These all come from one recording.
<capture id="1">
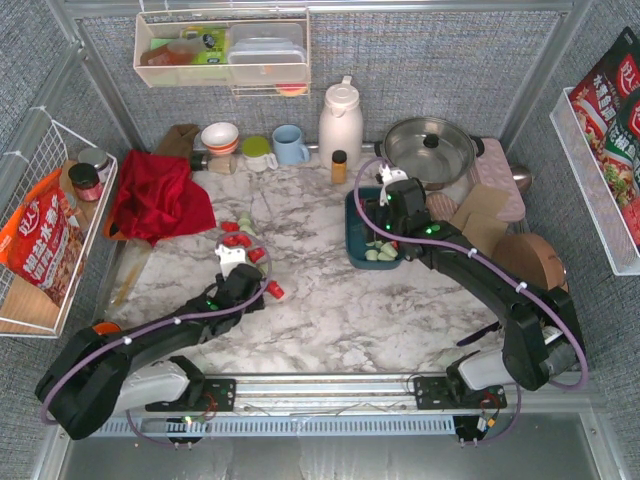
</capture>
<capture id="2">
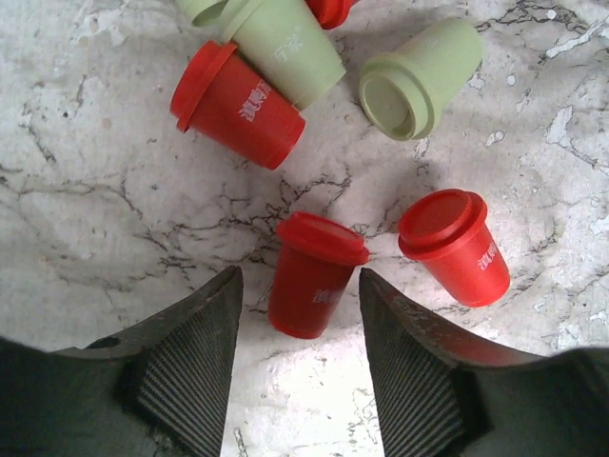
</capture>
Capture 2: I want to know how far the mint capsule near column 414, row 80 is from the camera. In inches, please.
4.9 inches

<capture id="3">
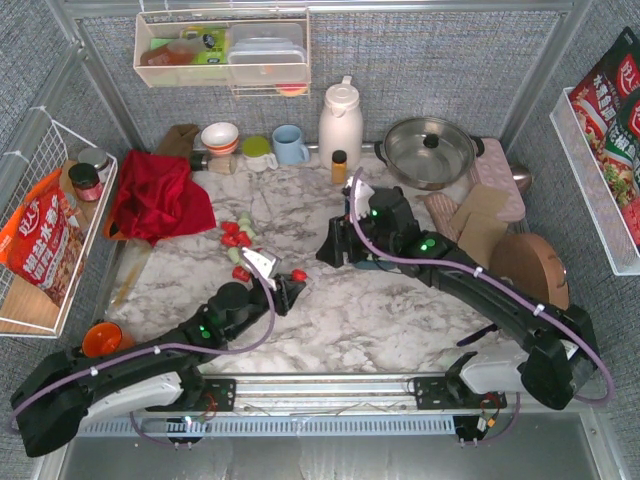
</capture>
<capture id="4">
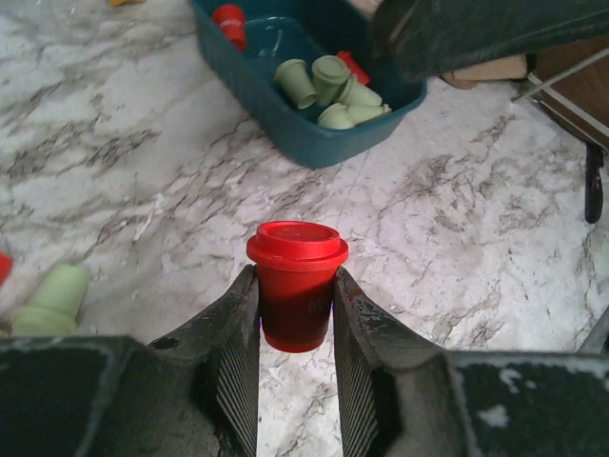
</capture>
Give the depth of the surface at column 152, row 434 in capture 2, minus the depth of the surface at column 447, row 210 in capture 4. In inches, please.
-12.0 inches

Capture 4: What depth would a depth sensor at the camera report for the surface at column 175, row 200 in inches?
12.3 inches

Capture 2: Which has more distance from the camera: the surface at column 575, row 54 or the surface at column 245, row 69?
the surface at column 575, row 54

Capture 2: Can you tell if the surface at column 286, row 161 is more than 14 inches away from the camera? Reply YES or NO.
NO

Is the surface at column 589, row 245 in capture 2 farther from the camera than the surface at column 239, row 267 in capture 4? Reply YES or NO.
NO

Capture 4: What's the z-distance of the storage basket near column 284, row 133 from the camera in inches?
13.1 inches

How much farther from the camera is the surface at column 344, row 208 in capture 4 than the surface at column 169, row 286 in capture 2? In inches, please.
7.5 inches

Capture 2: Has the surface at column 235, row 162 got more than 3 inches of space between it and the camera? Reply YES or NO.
YES

